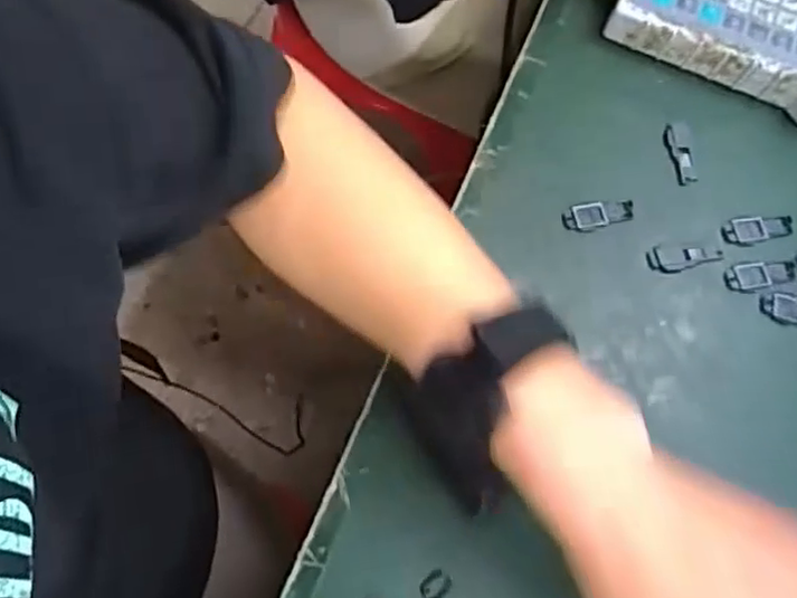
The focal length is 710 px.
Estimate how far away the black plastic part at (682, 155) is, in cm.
42.1
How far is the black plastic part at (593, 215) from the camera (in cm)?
40.4
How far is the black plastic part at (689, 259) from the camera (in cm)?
39.7
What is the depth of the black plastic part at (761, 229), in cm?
40.5
